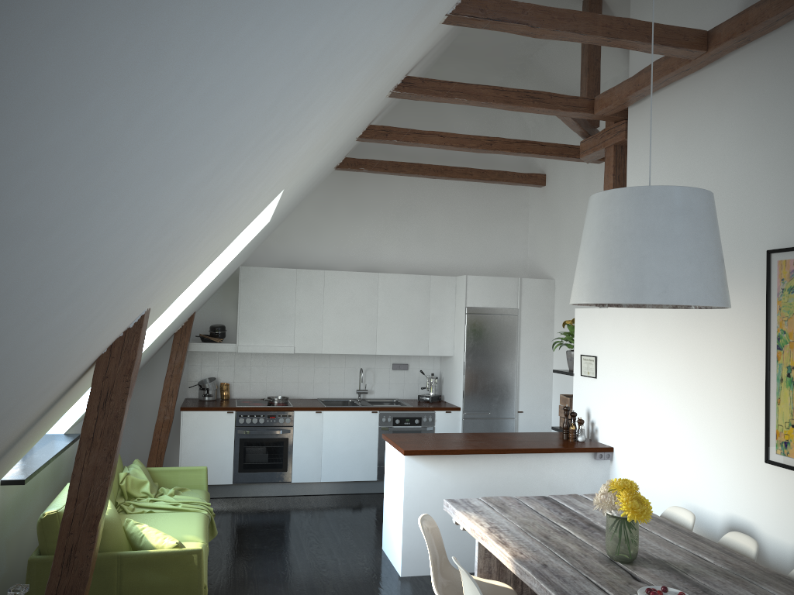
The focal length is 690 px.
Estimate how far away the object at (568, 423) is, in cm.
565.4
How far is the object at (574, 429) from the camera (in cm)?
556.9
